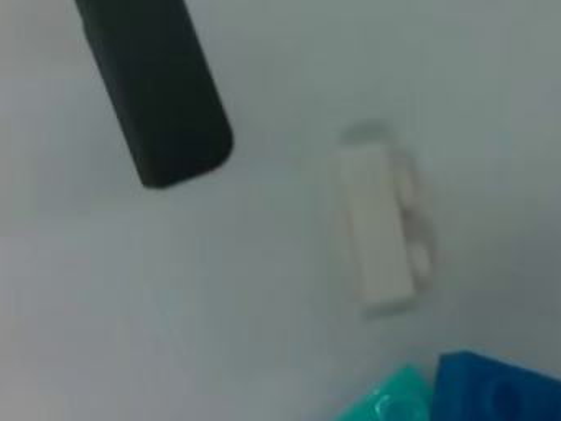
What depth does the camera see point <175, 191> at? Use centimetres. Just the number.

20.8

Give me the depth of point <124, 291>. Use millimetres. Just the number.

204

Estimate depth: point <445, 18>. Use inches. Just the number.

8.5

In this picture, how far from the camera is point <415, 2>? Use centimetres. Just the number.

21.6

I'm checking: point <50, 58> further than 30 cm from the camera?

nope

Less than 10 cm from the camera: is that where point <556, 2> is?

nope

